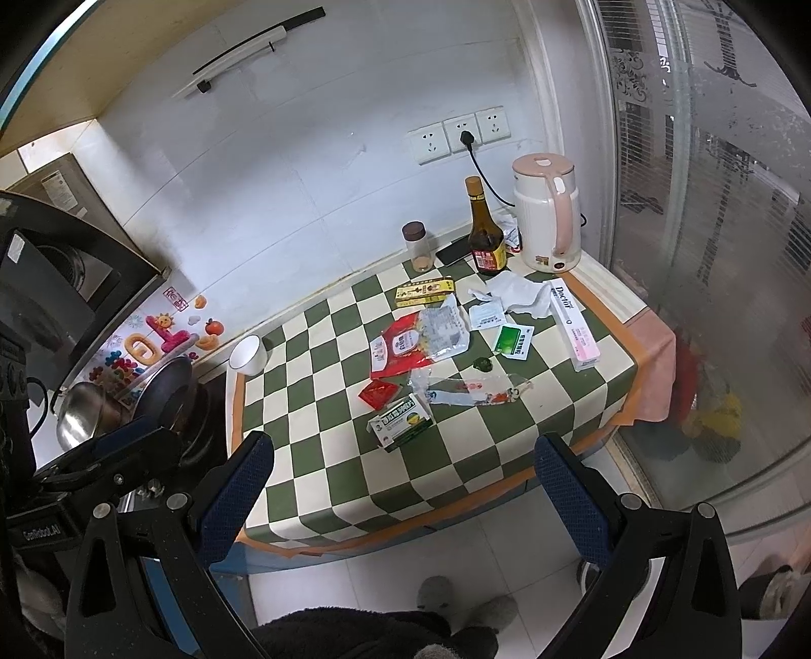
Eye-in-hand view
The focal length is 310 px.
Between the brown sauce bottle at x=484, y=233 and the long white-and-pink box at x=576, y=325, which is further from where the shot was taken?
The brown sauce bottle.
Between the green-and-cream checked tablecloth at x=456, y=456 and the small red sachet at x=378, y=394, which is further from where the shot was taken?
The small red sachet.
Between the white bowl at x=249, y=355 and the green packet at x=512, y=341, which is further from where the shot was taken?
The white bowl.
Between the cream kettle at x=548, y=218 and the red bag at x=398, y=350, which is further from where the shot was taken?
The red bag.
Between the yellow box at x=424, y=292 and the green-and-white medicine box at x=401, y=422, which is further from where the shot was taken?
The yellow box.
